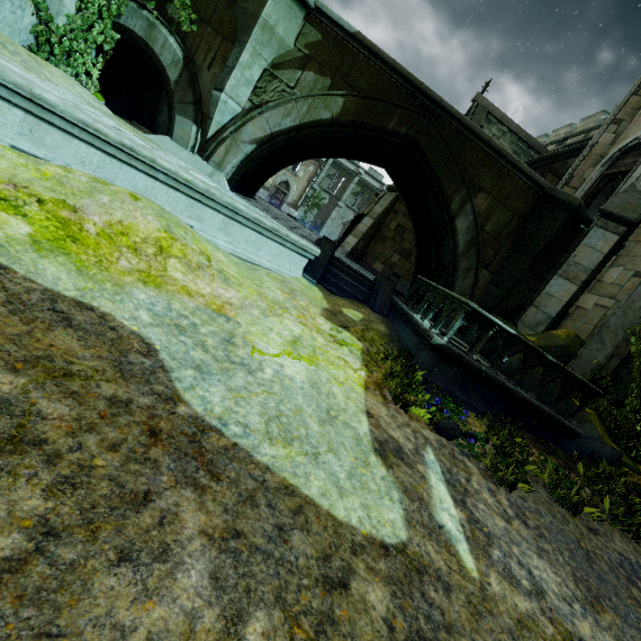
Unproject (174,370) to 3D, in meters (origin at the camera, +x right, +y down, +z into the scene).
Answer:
(-1.35, 0.47, 3.40)

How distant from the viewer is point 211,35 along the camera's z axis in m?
9.25

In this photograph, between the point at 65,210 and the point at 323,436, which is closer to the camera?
the point at 323,436

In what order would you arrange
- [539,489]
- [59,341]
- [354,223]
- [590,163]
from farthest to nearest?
[354,223] > [590,163] > [539,489] > [59,341]

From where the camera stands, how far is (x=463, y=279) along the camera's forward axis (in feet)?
34.9

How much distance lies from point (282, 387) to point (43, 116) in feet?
15.7

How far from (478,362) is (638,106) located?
12.9 m

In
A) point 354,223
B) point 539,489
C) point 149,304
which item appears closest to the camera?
point 149,304

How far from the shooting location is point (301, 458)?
3361mm

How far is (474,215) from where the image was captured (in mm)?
10223

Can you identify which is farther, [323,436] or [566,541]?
[566,541]

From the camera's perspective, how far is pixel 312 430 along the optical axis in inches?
152

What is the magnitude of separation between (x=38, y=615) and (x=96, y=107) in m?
9.82

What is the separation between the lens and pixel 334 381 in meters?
5.20

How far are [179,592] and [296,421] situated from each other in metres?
2.12

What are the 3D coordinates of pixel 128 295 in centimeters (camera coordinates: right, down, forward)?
(-207, -27, 399)

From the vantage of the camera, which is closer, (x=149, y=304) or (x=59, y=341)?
(x=59, y=341)

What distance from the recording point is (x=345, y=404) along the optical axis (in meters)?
4.80

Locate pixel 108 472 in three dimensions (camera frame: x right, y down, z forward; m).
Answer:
(-1.27, 0.92, 2.19)

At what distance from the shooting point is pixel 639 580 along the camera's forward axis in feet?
16.1

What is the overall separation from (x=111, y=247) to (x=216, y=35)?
7.77 m

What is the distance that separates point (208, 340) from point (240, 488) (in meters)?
1.98

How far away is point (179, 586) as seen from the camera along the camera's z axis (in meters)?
1.80
